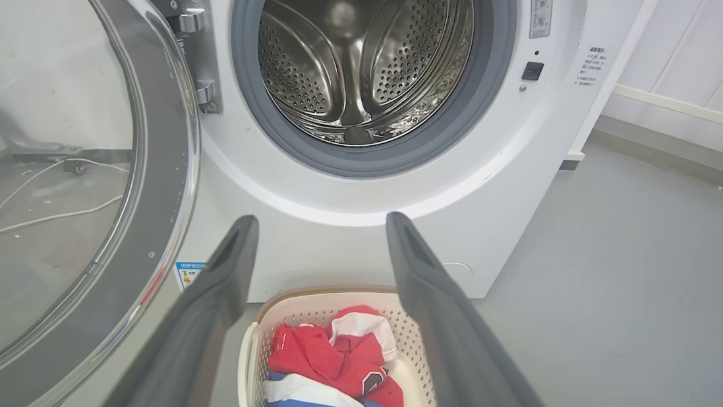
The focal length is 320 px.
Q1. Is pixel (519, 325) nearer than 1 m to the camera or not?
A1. Yes

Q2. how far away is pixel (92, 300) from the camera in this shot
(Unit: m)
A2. 0.256 m

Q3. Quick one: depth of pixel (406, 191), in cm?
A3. 51.9 cm

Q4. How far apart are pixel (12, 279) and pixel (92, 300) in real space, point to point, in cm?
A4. 6.6 cm

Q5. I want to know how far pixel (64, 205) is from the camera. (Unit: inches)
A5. 8.8 in

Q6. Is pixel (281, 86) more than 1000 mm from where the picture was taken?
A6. No

